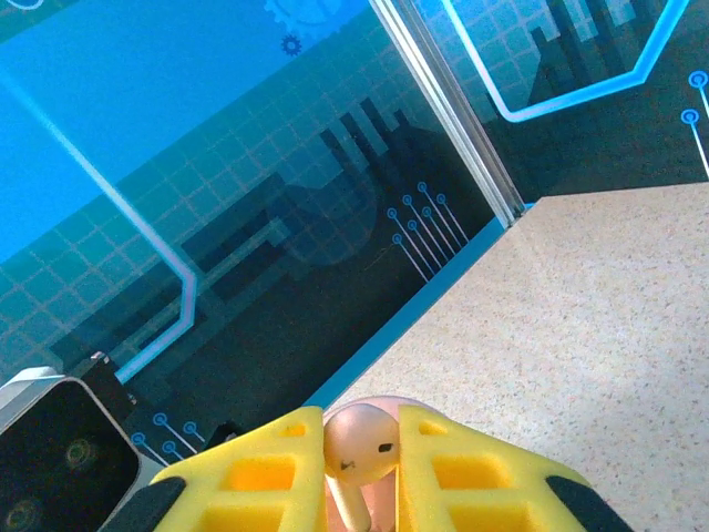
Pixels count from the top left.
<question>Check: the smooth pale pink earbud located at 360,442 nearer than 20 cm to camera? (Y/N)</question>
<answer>Y</answer>
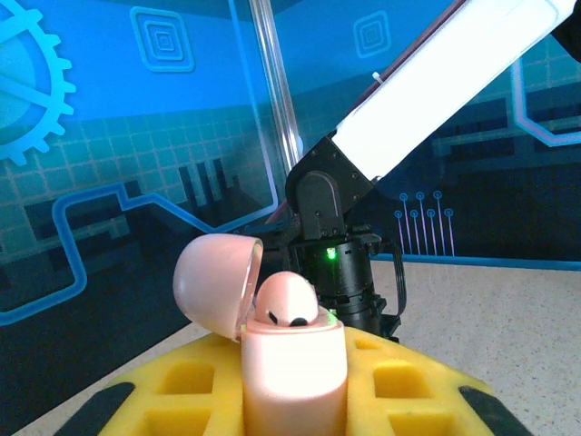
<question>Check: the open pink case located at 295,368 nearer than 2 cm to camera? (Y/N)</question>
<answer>N</answer>
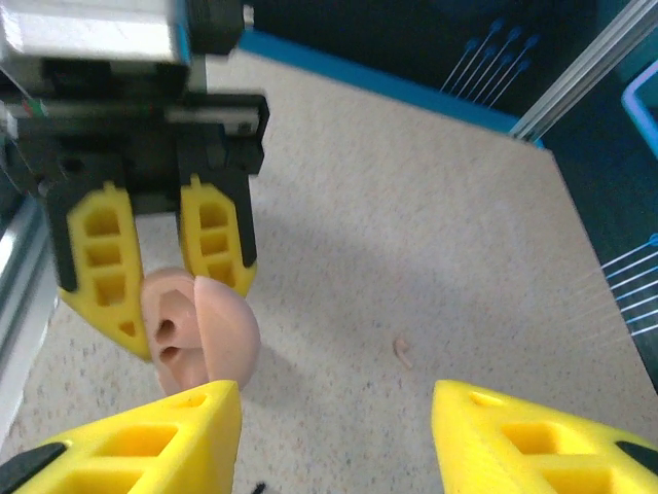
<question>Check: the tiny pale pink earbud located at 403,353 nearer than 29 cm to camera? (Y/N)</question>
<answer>N</answer>
